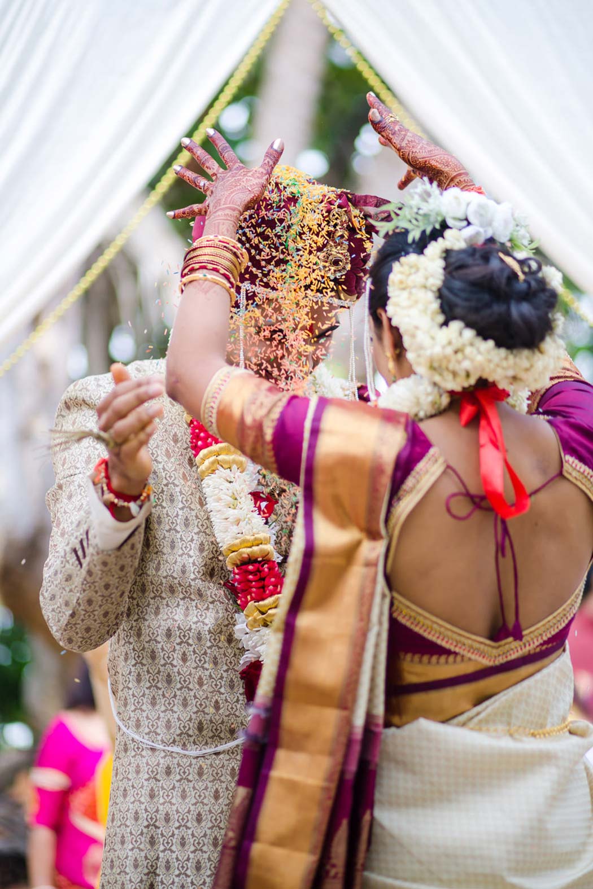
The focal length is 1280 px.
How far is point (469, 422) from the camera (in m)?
1.486
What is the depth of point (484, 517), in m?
1.457
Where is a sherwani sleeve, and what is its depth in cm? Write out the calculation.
Pixel: (80, 537)
Opposite edges: (77, 382), (88, 649)
Apparent span = sqrt((88 - 77)**2 + (649 - 382)**2) = 267 px
Real span ~ 34.0 cm
Depth = focal length * real span / apparent span = 1280 * 34.0 / 267 = 163.0 cm
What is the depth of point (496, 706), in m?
1.494
